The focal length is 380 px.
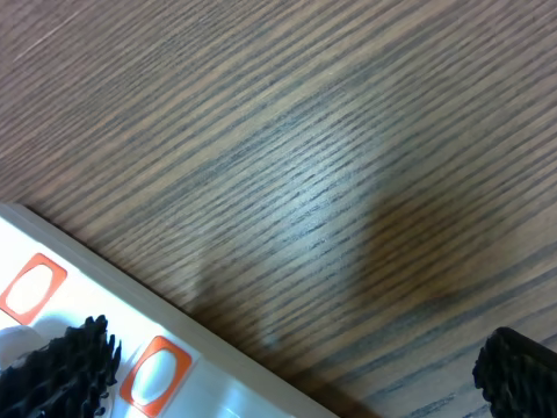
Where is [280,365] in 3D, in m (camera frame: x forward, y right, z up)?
(0.146, 0.001, -0.061)

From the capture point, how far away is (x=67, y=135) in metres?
0.171

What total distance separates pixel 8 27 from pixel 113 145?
0.257 ft

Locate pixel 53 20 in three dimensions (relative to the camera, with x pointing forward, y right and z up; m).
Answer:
(0.175, -0.100, 0.085)

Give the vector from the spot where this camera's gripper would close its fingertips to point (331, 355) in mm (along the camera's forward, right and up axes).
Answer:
(48, 13, -21)

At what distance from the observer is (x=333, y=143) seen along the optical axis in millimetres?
145

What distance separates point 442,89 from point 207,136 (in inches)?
3.70

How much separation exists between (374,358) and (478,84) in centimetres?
10.9

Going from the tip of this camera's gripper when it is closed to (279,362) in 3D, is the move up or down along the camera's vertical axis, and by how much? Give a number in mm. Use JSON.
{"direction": "down", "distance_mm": 25}

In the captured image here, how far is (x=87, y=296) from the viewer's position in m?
0.139

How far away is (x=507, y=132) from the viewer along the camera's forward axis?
0.130 m

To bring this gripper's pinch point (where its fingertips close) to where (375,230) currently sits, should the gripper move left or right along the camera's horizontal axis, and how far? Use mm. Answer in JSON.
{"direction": "right", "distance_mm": 30}

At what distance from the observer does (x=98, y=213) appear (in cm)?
16.7

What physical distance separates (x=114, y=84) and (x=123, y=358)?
0.368ft

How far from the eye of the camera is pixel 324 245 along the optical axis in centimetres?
14.4

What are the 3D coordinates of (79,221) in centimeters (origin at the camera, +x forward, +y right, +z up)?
(16.9, -8.5, -0.5)

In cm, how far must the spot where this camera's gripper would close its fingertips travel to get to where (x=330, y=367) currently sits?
5.6

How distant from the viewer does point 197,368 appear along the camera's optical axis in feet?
0.427

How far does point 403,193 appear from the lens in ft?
0.454

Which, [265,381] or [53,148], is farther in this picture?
[53,148]

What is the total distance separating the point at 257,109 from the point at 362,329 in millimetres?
95

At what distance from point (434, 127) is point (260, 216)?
75 mm

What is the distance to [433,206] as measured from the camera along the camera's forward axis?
0.136 meters

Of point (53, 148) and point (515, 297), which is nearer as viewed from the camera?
point (515, 297)

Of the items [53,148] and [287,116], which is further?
[53,148]
